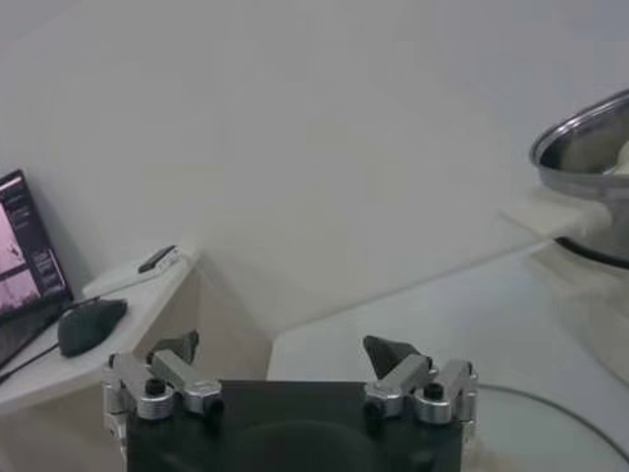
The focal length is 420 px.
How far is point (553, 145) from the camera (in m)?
0.411
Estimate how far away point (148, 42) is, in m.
0.650
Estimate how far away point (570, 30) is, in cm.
57.3
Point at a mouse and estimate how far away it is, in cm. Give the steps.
Position in the image: (89, 323)
Edge pixels: (58, 342), (126, 304)
Size in pixels = sqrt((126 - 58)^2 + (342 - 304)^2) = 78 px
Real size ≈ 9.1 cm
Distance = focal length * real size / size in pixels = 420 * 9.1 / 78 = 49.0 cm
